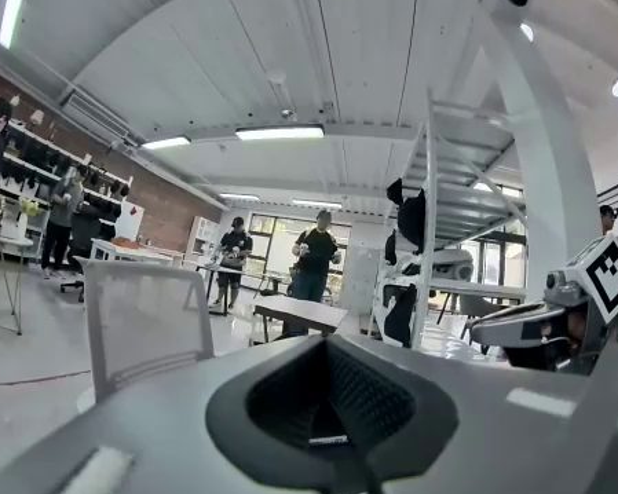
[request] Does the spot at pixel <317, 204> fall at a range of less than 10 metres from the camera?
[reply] yes
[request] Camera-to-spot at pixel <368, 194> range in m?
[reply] 4.27 metres
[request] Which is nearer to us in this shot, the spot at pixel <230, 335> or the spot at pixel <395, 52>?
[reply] the spot at pixel <395, 52>
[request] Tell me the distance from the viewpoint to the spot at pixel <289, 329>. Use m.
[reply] 1.98 metres
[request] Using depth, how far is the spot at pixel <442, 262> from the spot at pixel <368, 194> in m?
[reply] 3.40 metres
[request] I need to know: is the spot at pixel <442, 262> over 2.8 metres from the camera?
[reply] no
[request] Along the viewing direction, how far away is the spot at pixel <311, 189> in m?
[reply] 4.55 metres
